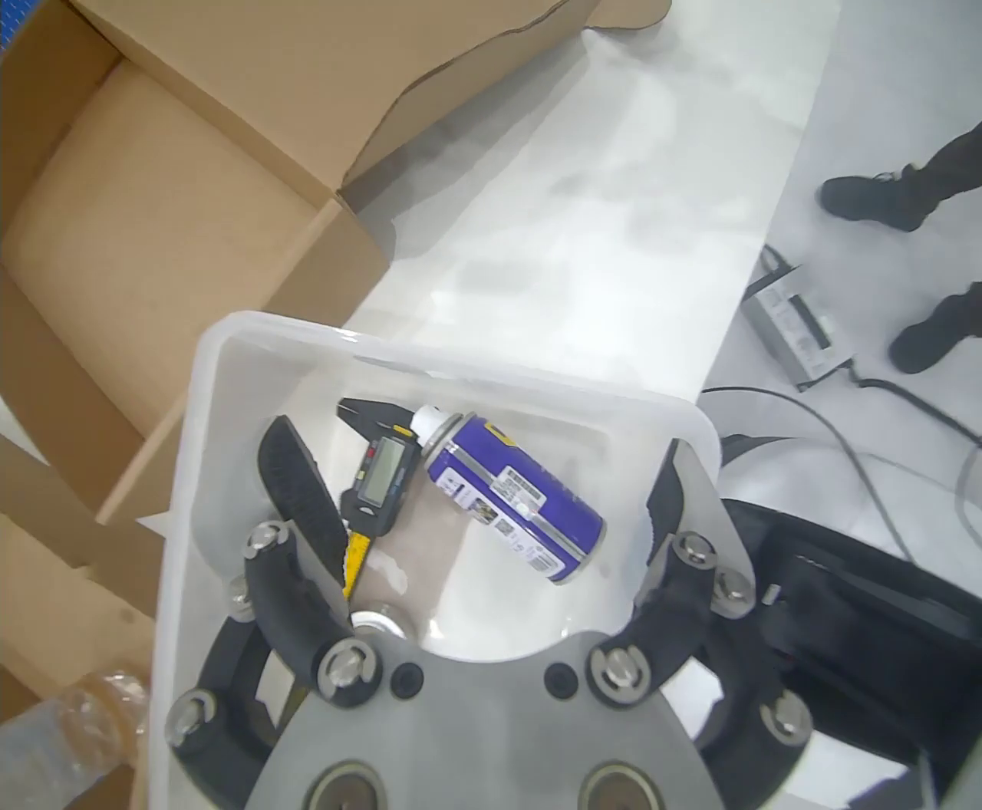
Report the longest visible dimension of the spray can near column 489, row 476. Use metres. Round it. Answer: 0.11 metres.
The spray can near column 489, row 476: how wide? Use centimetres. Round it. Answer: 4 centimetres.
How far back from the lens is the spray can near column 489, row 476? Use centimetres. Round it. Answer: 18 centimetres.
